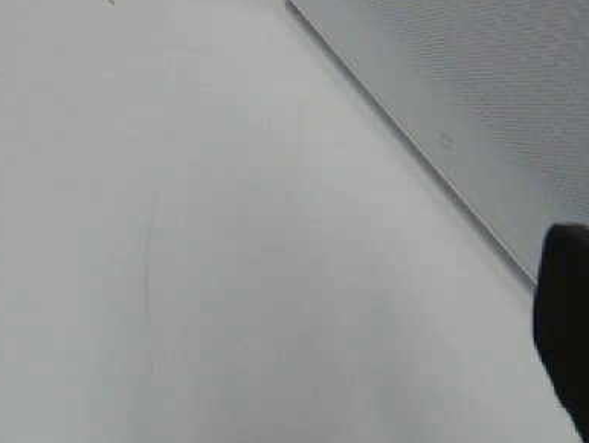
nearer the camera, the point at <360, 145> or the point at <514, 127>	The point at <514, 127>
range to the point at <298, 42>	0.52 m
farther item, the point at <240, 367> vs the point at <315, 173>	The point at <315, 173>
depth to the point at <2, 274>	0.40 m
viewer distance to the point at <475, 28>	0.37 m
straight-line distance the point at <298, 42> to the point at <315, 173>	0.12 m
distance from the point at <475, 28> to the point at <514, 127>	0.05 m
